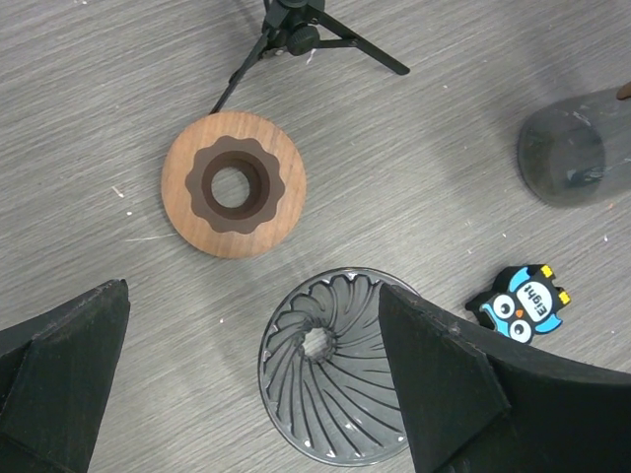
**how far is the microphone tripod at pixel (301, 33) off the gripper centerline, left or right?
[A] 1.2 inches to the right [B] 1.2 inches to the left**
[A]

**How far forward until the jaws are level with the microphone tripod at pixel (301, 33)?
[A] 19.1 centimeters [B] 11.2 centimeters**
[A]

